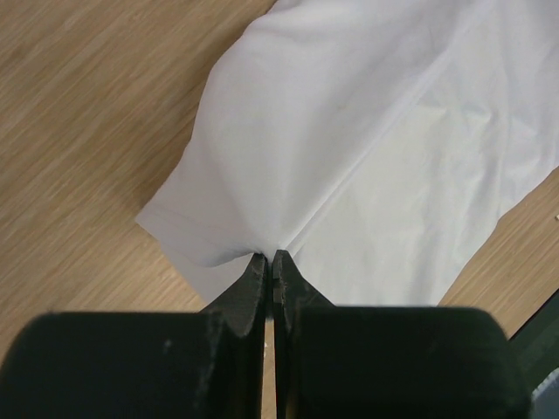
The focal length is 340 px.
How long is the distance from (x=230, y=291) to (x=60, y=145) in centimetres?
19.7

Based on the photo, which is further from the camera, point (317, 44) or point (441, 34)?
point (441, 34)

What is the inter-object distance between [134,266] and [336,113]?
0.640ft

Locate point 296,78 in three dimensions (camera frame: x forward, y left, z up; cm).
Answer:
(25.1, -1.2, 9.7)

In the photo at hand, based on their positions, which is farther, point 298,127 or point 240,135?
point 298,127

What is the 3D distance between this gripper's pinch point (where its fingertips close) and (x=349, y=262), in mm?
189

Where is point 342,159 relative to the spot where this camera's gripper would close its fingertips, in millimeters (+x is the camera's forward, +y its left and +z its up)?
(114, -51, 58)

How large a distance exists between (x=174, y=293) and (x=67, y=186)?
11.2 cm

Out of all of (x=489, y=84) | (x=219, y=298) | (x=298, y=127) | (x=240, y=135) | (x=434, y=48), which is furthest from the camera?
(x=489, y=84)

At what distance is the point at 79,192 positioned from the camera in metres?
0.237

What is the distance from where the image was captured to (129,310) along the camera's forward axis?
0.884 feet

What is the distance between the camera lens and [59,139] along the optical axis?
224 mm

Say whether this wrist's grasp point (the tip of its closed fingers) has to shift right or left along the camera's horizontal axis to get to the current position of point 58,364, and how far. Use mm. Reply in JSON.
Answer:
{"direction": "left", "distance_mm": 16}

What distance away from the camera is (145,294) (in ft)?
0.885

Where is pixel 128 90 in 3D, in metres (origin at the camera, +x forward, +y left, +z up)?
(0.230, 0.102, 0.082)

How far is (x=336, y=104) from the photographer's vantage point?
0.264m

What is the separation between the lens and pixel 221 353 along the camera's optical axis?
3.6cm

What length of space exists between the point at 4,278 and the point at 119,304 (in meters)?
0.077

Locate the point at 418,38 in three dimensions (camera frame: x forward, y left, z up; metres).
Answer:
(0.275, -0.112, 0.140)

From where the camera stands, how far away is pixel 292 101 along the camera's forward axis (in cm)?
25.1

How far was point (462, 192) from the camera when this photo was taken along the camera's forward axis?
0.343m

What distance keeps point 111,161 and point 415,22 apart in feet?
0.840

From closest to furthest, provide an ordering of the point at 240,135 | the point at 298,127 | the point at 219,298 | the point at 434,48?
the point at 219,298
the point at 240,135
the point at 298,127
the point at 434,48

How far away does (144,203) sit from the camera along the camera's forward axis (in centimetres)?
25.2

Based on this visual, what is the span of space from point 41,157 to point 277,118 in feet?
0.526

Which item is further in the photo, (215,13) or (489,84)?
(489,84)

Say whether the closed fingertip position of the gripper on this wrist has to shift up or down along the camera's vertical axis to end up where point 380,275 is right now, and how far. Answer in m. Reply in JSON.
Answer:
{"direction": "down", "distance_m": 0.045}
